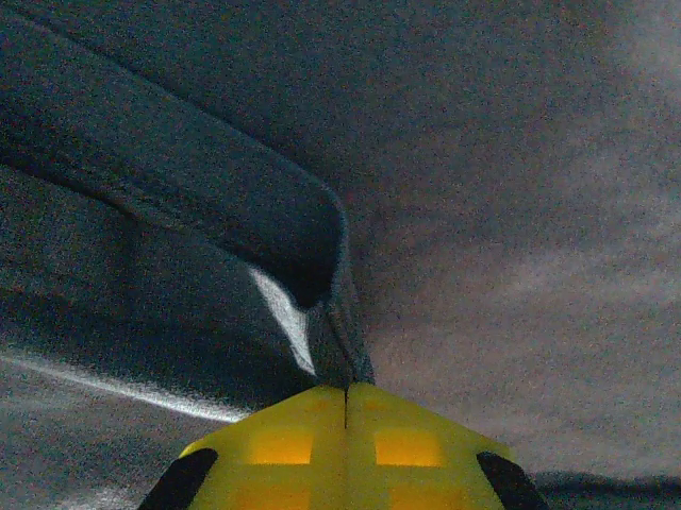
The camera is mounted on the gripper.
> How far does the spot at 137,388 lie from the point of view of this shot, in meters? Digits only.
0.102
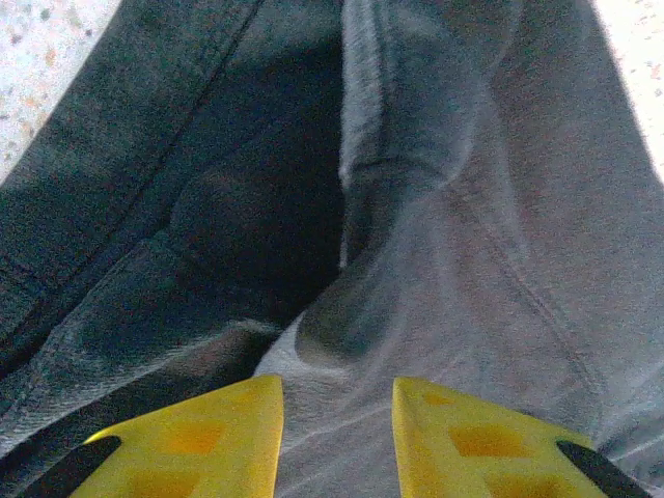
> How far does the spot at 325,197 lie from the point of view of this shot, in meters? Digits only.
0.113
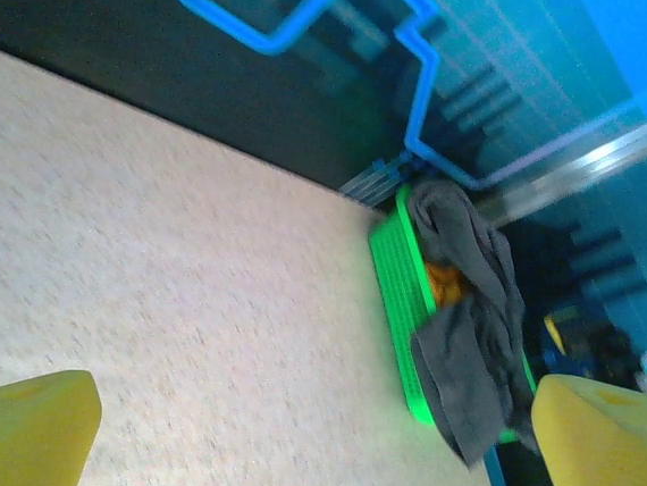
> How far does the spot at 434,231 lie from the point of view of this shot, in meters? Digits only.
0.644
